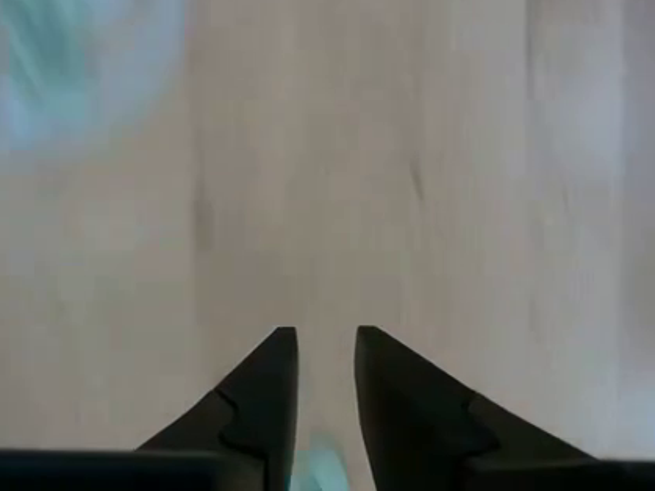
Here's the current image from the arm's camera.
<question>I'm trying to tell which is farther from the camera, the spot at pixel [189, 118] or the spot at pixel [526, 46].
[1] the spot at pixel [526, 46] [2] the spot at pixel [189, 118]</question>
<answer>[1] the spot at pixel [526, 46]</answer>
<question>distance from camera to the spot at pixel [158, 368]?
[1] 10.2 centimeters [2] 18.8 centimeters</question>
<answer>[2] 18.8 centimeters</answer>
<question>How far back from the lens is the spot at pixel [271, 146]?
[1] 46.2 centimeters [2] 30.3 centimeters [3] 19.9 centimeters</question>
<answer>[3] 19.9 centimeters</answer>
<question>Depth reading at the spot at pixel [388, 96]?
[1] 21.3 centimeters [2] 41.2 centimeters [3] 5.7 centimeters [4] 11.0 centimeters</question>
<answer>[1] 21.3 centimeters</answer>
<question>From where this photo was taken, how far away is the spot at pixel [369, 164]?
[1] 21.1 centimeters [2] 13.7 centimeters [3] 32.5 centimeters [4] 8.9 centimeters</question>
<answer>[1] 21.1 centimeters</answer>
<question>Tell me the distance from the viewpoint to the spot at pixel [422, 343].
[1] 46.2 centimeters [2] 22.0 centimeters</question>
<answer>[2] 22.0 centimeters</answer>
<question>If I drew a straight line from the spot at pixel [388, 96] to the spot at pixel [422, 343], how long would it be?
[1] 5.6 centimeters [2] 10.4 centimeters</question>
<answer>[2] 10.4 centimeters</answer>
